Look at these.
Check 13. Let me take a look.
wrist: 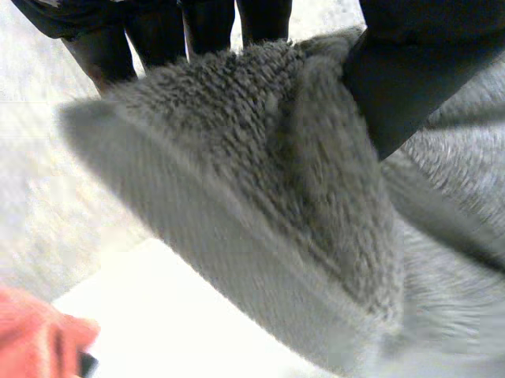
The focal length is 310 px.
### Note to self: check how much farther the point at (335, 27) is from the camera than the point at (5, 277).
~357 mm

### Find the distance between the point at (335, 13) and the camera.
~845 mm

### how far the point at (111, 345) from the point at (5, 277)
~275 mm

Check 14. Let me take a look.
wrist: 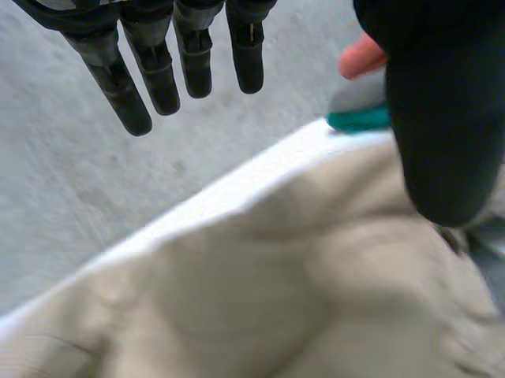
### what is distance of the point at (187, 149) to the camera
~691 mm

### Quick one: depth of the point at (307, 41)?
~881 mm

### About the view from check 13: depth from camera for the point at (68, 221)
~535 mm

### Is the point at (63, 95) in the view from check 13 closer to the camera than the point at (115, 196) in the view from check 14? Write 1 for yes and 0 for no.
1

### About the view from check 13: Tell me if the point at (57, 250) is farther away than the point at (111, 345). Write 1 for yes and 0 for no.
1

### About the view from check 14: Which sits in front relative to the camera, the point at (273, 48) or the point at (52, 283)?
The point at (52, 283)

